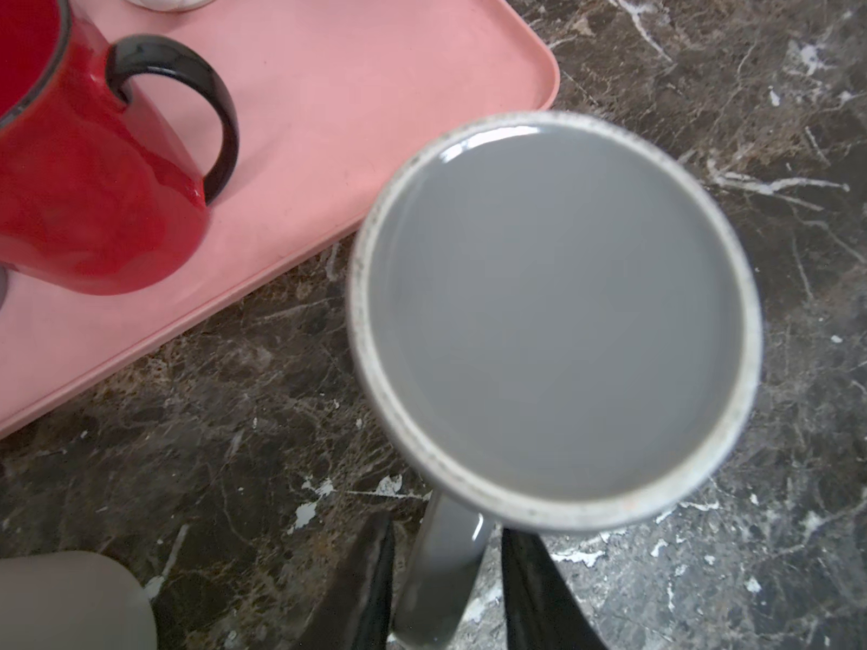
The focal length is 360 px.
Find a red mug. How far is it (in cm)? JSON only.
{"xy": [69, 188], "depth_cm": 11.9}
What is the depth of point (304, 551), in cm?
15.2
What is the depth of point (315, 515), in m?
0.156
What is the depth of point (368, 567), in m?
0.073
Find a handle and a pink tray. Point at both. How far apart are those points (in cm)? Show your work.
Handle: at (430, 626), depth ≈ 8.5 cm
Pink tray: at (350, 79), depth ≈ 21.8 cm
Difference across the image ≈ 21.0 cm
Depth difference = 21.8 − 8.5 = 13.3 cm
Straight-line distance = √(difference across the image² + depth difference²) = √(21.0² + 13.3²) = 24.9 cm
